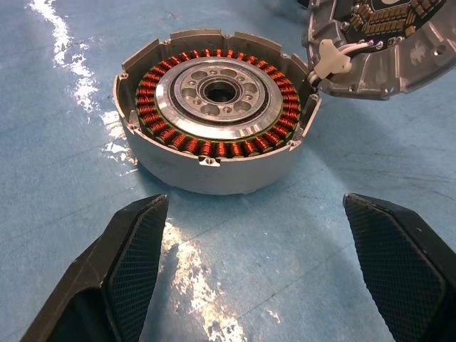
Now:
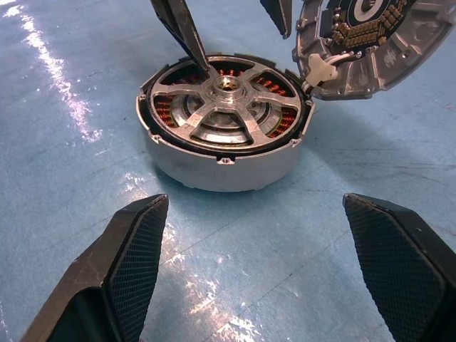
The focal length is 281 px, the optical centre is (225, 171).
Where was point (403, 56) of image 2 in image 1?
[435, 53]
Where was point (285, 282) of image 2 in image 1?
[265, 304]
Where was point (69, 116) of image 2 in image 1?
[48, 89]
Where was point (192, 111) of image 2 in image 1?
[178, 97]
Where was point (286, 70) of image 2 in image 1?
[293, 56]
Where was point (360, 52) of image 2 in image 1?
[381, 42]
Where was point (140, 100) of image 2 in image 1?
[119, 79]
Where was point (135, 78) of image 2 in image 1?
[125, 51]
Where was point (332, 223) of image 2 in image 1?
[326, 237]
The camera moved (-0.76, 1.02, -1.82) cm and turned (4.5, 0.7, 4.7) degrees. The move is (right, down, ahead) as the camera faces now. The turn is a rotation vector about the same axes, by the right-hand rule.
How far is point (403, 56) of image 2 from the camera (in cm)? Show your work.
Match in image 1: (435, 53)
Lens distortion: small
Corrected for the turn = (435, 53) rotated by (-4.5, -0.7, -4.7) degrees = (414, 63)
Shift in x = 414 − 403 = 11 px
Pixels from centre = 414 − 225 = 189 px
Depth = (focal length × move right − pixels from centre × move ahead) ÷ shift = (281 × (-0.76) − 189 × (-1.82)) ÷ 11 = (-213.56 − (-343.98)) ÷ 11 = 130.42 ÷ 11 = 11.9 cm
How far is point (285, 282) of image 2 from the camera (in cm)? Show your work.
Match in image 1: (265, 304)
Lens distortion: small
Corrected for the turn = (265, 304) rotated by (-4.5, -0.7, -4.7) degrees = (275, 328)
Shift in y = 328 − 282 = 46 px
Pixels from centre = 328 − 171 = 157 px
Depth = (focal length × move down − pixels from centre × move ahead) ÷ shift = (281 × 1.02 − 157 × (-1.82)) ÷ 46 = (286.62 − (-285.74)) ÷ 46 = 572.36 ÷ 46 = 12.4 cm
